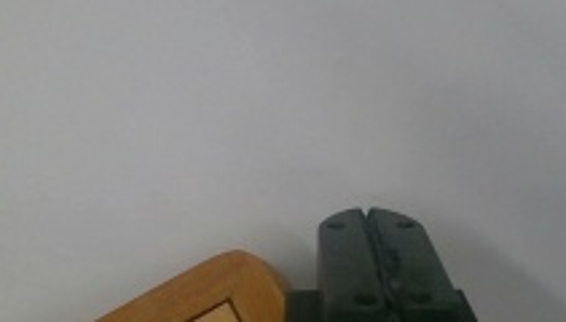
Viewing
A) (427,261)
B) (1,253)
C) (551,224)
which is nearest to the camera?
(427,261)

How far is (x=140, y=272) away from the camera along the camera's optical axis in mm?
133

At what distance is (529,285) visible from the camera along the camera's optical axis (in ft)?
0.377

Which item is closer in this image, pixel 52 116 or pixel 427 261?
pixel 427 261

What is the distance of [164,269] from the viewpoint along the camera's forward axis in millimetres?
132

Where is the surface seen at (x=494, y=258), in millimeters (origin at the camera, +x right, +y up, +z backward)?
(44, -20, -118)

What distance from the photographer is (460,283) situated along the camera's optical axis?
118 mm

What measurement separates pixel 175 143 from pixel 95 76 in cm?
3.0

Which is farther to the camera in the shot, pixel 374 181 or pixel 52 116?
pixel 52 116

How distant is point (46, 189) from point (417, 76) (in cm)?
9.2

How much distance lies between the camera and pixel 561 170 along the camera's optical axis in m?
0.121

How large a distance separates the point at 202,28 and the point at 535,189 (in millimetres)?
88

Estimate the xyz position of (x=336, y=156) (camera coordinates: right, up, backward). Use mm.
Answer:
(12, 1, -132)

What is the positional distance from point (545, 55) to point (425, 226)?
0.048 meters

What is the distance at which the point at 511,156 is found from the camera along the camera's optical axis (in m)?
0.124

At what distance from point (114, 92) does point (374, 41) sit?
0.213 ft

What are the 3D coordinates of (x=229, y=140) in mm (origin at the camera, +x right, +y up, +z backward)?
(-12, 4, -138)

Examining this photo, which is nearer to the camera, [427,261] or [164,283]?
[427,261]

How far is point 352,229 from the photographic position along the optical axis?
0.330 ft

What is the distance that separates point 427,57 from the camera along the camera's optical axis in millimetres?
135

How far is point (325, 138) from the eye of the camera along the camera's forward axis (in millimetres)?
134

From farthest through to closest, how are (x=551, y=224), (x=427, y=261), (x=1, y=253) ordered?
(x=1, y=253) > (x=551, y=224) > (x=427, y=261)
